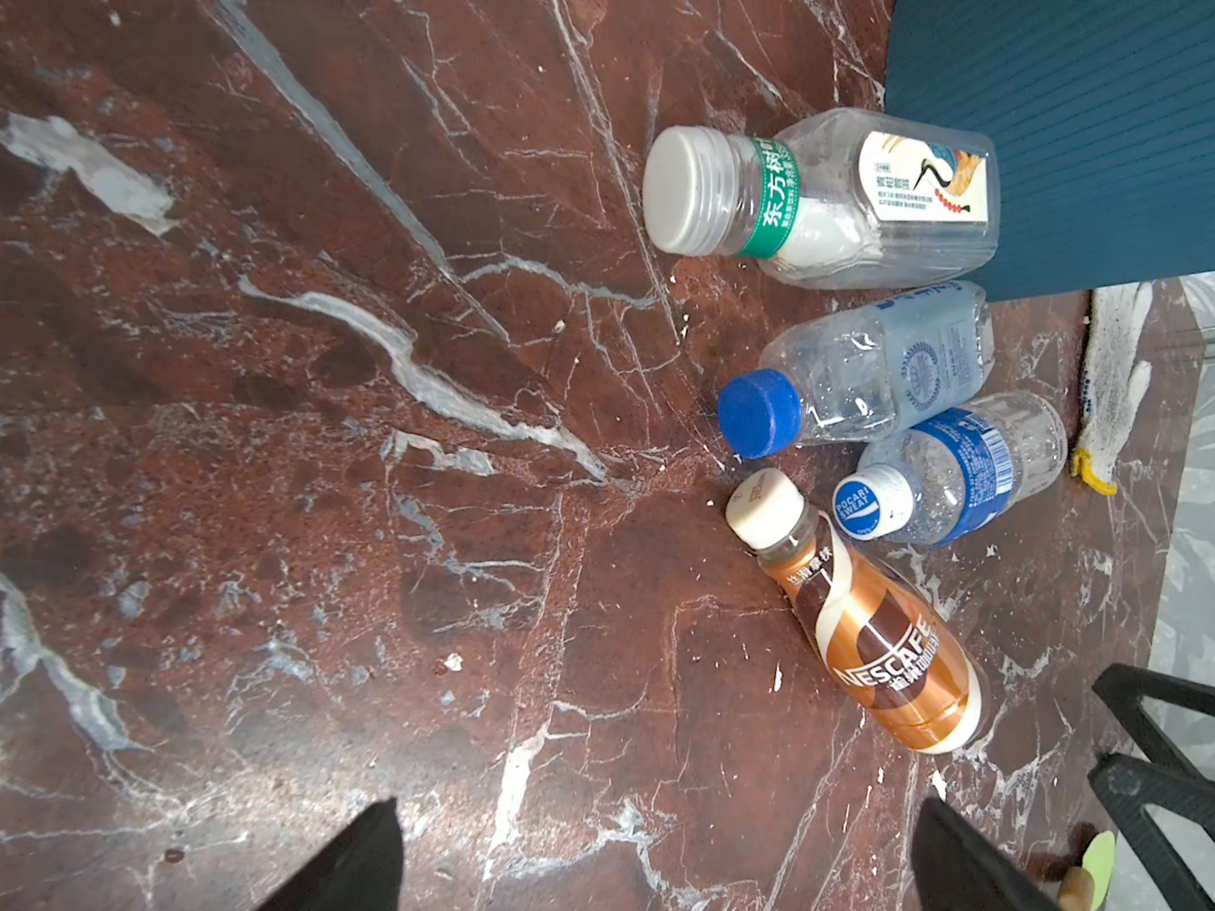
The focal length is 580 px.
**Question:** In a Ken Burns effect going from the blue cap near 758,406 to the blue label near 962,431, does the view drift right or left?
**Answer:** right

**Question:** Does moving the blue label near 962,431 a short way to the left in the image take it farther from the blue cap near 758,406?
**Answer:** no

